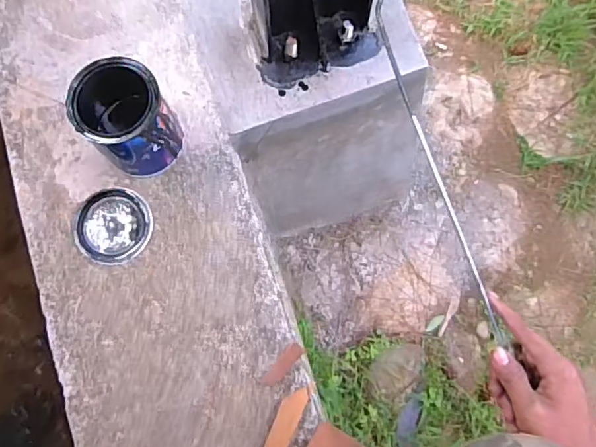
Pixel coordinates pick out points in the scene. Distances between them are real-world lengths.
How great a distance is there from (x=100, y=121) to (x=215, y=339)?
0.331 meters

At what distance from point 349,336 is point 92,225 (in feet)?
2.411

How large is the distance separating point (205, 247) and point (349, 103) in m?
0.299

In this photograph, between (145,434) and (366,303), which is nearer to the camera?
(145,434)

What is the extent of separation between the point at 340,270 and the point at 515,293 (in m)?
0.441

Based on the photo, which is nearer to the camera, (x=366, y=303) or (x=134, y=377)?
(x=134, y=377)

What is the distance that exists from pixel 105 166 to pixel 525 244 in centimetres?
104.6

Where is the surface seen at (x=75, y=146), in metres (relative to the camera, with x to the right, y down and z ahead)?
(-0.311, -0.108, 0.743)

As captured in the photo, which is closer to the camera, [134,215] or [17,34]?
[134,215]

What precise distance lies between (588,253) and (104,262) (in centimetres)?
116.9

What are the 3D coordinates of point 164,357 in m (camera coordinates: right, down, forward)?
(-0.170, 0.170, 0.674)

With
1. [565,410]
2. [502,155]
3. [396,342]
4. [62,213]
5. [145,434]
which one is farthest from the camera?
[502,155]

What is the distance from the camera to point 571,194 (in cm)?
135.9

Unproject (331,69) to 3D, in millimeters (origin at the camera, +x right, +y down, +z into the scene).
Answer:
(48, -223, 768)

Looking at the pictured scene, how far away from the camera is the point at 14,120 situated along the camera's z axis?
75.1cm

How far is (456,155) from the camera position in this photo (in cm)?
138.9

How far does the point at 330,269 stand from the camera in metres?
1.298

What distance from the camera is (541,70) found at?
1431 mm

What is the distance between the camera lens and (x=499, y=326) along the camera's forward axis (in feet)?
1.713

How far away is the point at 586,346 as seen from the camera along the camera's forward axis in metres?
1.280

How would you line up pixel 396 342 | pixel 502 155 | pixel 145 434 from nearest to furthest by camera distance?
pixel 145 434 → pixel 396 342 → pixel 502 155

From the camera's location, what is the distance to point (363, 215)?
4.385ft

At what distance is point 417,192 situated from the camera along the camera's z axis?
134.7cm
